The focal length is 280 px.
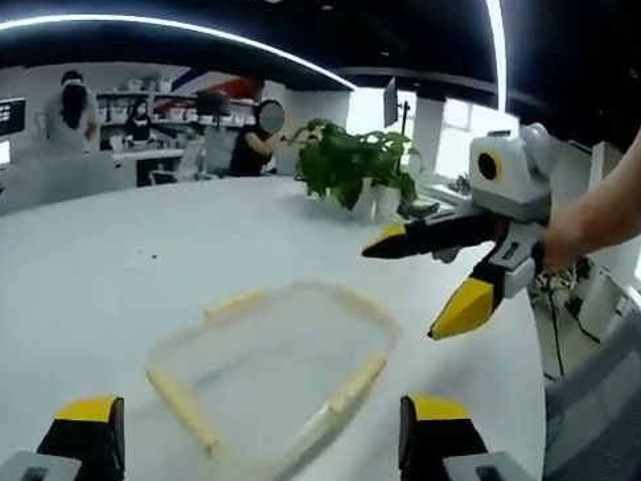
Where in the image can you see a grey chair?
(607, 411)

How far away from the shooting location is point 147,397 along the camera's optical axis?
0.165m

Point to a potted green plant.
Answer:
[352,163]

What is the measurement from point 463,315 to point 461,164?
5.968 meters

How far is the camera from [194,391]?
186mm

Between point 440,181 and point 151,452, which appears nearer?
point 151,452

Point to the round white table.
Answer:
(32,305)

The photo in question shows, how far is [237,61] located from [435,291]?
244.77 inches

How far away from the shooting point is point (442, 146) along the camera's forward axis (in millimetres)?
5273

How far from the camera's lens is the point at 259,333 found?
0.277 meters

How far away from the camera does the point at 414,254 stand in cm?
27.2

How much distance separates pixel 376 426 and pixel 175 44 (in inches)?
228.13

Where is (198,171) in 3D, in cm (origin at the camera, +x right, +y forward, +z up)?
(-131.6, 283.5, 79.8)

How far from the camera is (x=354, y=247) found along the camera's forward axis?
58.0 cm

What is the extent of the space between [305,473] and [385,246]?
0.212 meters

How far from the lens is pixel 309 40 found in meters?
3.823

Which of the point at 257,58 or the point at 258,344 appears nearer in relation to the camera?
the point at 258,344

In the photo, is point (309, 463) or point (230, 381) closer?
point (309, 463)

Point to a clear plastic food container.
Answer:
(272, 369)

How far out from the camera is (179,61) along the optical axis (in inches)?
171.66

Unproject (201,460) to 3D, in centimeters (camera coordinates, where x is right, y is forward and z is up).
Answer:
(-7.4, 13.1, -14.7)
